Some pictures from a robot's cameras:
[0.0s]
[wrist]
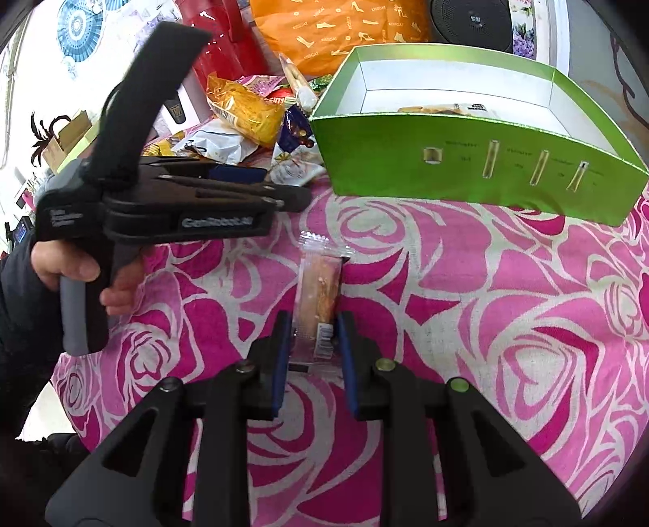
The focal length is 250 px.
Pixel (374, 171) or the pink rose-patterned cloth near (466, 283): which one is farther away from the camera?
pixel (374, 171)
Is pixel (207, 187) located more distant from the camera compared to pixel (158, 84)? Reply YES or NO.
YES
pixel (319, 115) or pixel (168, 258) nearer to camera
pixel (319, 115)
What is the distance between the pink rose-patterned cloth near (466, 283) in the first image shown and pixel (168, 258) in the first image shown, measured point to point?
224 mm
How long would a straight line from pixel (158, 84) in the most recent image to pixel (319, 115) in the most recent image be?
103 mm
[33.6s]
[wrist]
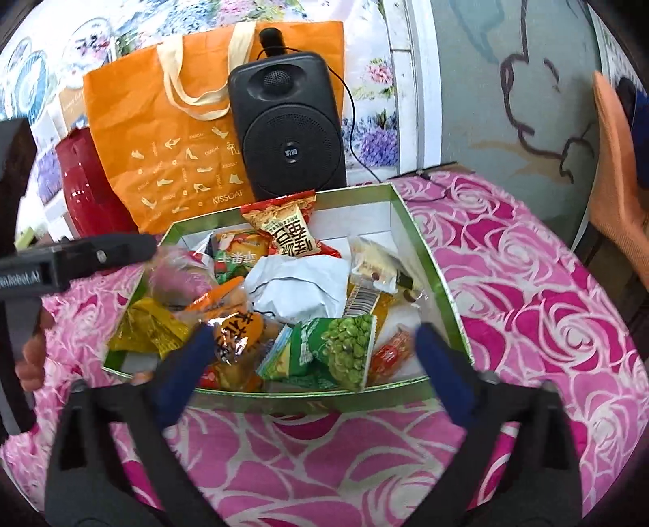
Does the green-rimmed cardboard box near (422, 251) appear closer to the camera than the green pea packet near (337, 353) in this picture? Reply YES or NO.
NO
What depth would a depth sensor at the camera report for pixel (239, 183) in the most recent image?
384 mm
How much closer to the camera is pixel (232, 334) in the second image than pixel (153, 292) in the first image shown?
26 mm
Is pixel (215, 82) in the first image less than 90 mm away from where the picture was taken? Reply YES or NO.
NO
